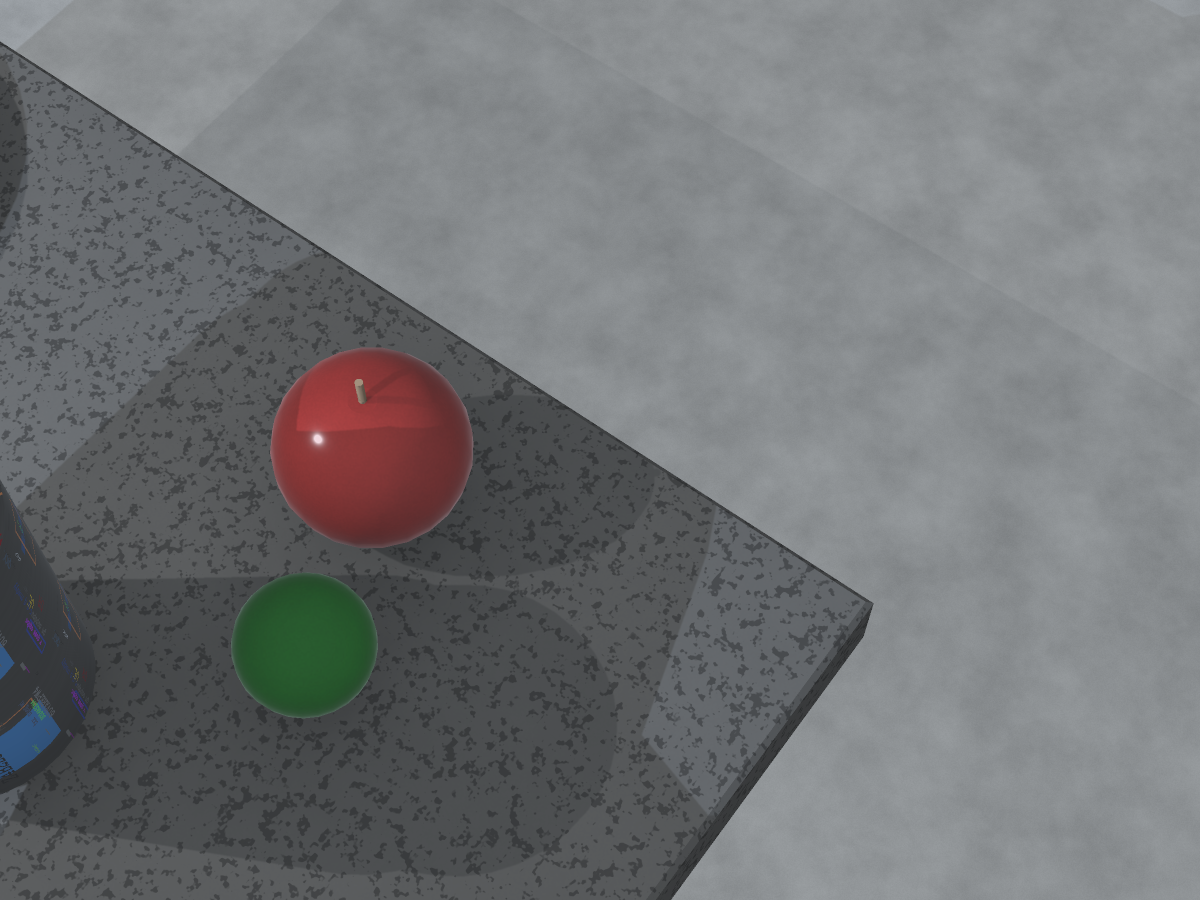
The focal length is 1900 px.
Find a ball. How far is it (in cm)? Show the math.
Location: (304, 645)
Edge pixels: (252, 696), (355, 593)
Span in the image = sqrt((355 - 252)^2 + (696 - 593)^2) = 146 px
True span: about 4.2 cm
Depth = focal length * true span / span in the image = 1900 * 4.2 / 146 = 54.7 cm
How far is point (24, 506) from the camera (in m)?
0.61
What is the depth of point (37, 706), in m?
0.53
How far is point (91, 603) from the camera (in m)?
0.59
